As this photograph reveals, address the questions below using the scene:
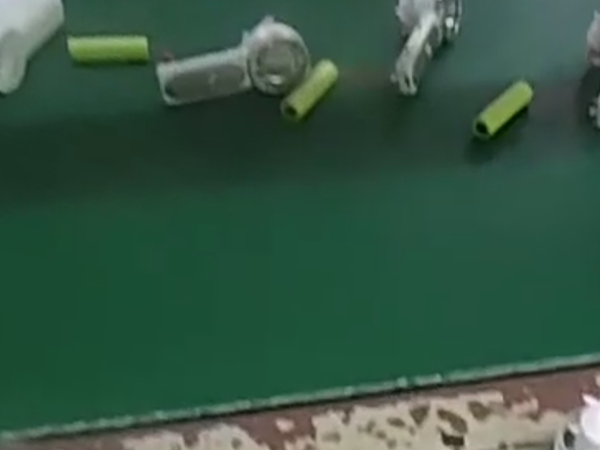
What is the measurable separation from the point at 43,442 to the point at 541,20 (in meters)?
0.438

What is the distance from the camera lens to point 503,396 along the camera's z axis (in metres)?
0.496

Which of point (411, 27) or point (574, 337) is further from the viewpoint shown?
point (411, 27)

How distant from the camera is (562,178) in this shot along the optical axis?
638 mm

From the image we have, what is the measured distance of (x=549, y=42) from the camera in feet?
2.293

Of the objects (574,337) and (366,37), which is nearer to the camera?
(574,337)

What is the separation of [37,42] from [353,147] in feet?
0.694

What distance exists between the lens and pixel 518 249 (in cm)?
62.8

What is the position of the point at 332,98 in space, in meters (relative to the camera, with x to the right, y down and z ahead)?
(0.021, -0.080, 0.671)

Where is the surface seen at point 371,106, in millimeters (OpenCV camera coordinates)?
(46, -76, 672)

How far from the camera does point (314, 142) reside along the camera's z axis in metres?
0.662

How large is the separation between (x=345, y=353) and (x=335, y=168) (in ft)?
0.380

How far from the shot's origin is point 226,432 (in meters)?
0.485

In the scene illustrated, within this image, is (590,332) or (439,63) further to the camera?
(439,63)

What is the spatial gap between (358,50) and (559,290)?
210mm

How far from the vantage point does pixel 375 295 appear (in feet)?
2.090

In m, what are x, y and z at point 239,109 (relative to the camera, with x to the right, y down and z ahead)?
(-0.037, -0.072, 0.671)

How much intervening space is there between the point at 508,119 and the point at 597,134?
0.058 meters

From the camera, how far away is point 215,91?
0.658m

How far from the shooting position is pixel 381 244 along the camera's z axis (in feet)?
2.107

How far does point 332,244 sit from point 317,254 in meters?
0.011
